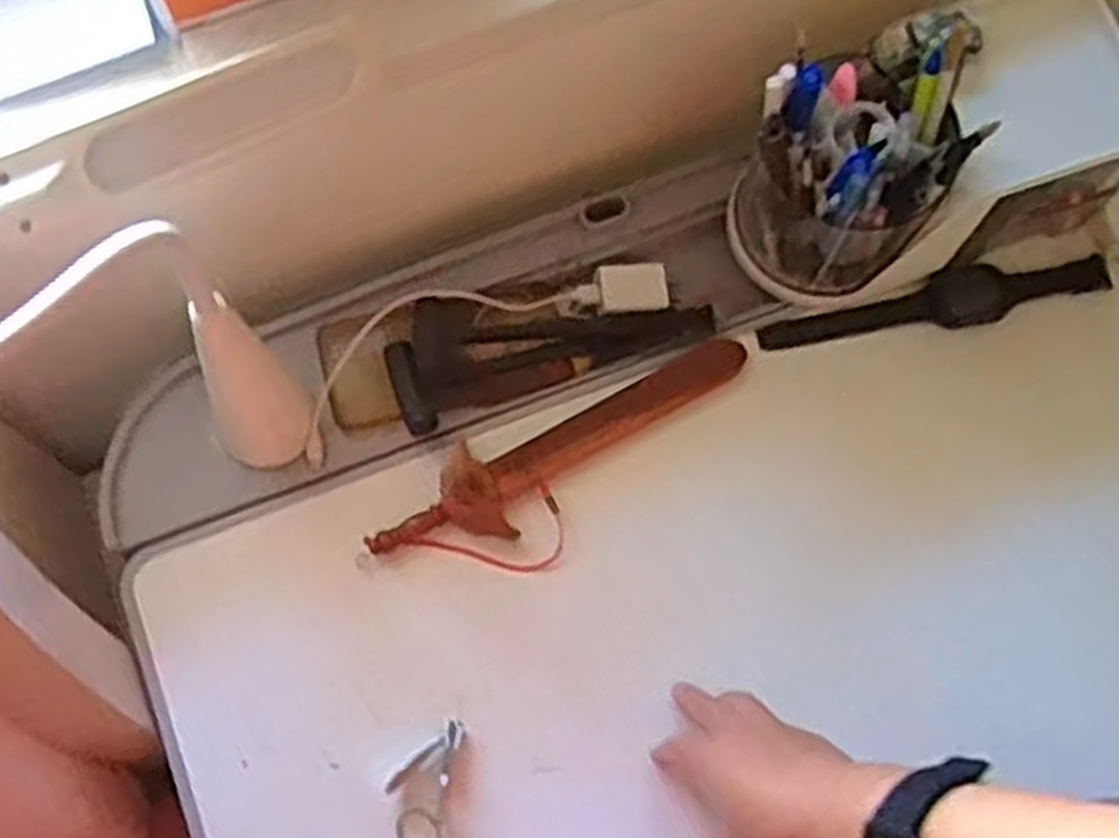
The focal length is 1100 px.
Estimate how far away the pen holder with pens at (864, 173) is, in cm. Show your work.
Edges: (961, 11), (763, 289)
True size ≈ 21.9 cm
Size in pixels = sqrt((961 - 763)^2 + (289 - 11)^2) = 341 px
Depth = focal length * true size / size in pixels = 1100 * 21.9 / 341 = 70.6 cm
